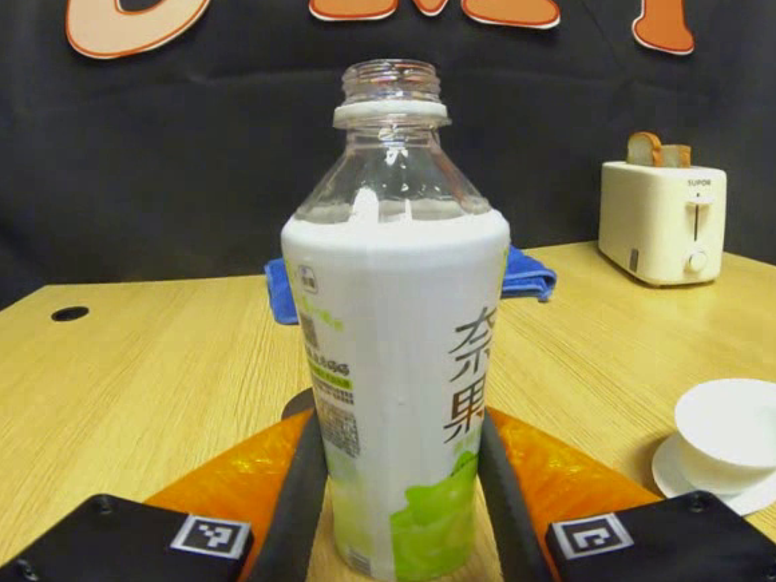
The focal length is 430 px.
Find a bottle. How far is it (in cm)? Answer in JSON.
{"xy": [395, 238], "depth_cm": 8.7}
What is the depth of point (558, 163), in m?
0.58
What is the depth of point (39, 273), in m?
0.52
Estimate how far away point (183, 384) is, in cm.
28.4
